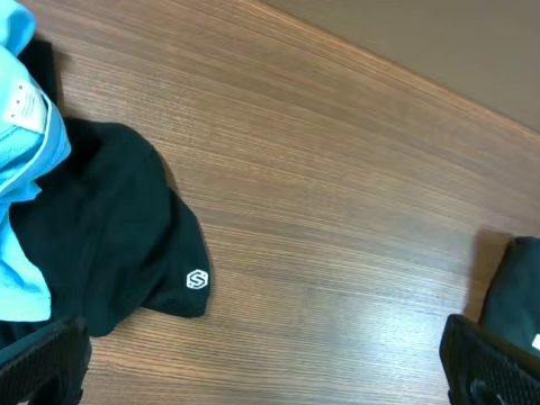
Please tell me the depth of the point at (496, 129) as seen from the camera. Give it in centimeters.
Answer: 49.2
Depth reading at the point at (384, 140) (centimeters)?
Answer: 42.5
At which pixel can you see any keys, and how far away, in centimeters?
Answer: keys not visible
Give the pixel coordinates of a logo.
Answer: (198, 280)
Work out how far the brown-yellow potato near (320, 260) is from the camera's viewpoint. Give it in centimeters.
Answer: not in frame
